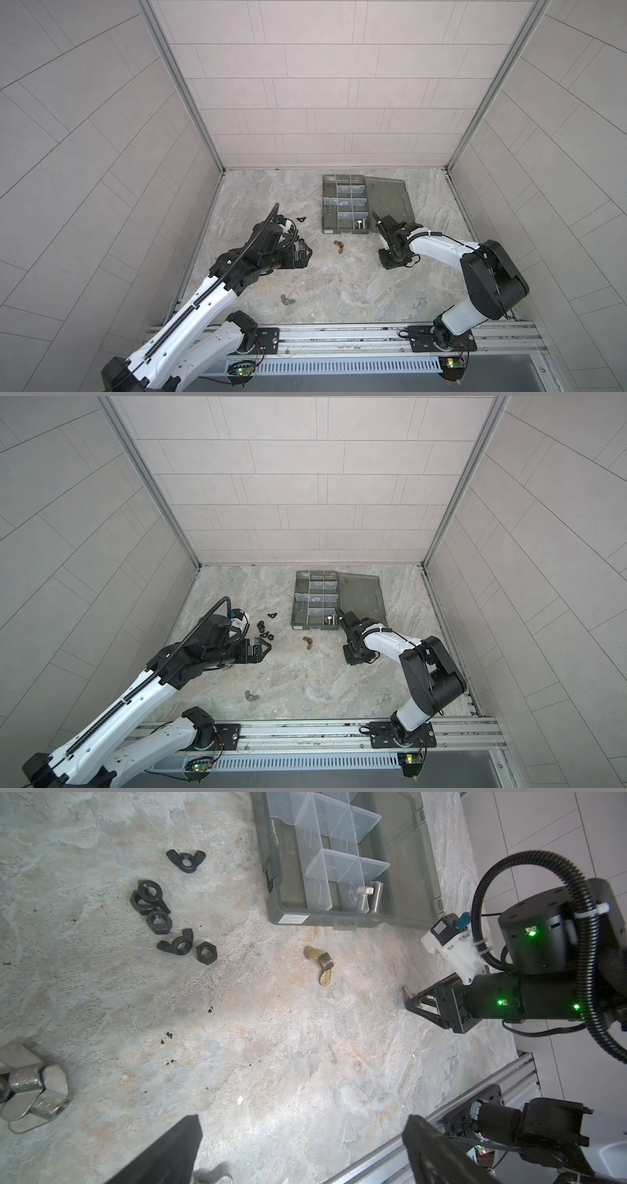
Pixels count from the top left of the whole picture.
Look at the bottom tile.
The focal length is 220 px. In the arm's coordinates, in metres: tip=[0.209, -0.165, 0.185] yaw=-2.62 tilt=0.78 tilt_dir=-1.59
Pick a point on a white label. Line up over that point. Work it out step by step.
White label: pixel (293, 920)
Spot straight below the gripper: (230, 1074)
Offset right in the image ~ 0.067 m
Offset up in the image ~ 0.184 m
Image right, in the arm's axes = (cos(yaw), sin(yaw)) = (cos(-2.62), sin(-2.62)) = (-0.867, -0.498)
Image up, in the arm's axes = (-sin(yaw), cos(yaw)) = (0.498, -0.867)
Move = offset right * image right + offset up * image up = 0.067 * (-0.867, -0.498) + 0.184 * (0.498, -0.867) = (0.034, -0.193) m
New position = tip + move = (0.209, -0.165) + (0.034, -0.193) = (0.243, -0.358) m
Distance to move = sqrt(0.034**2 + (-0.193)**2) = 0.196 m
Lined up before the move (within 0.02 m)? 0.196 >= 0.02, so no
